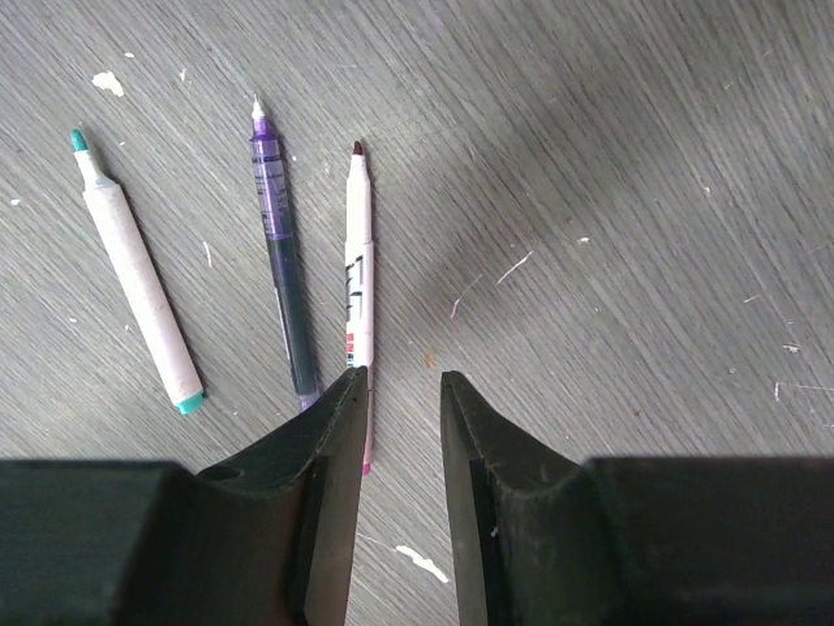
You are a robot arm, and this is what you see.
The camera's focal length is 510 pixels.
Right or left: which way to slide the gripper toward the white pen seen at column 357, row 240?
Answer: left
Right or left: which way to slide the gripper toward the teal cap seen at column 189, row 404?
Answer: left
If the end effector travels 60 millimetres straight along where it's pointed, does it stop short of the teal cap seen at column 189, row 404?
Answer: no
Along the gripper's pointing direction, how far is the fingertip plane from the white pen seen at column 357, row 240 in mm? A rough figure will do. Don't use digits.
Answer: fifty-one millimetres
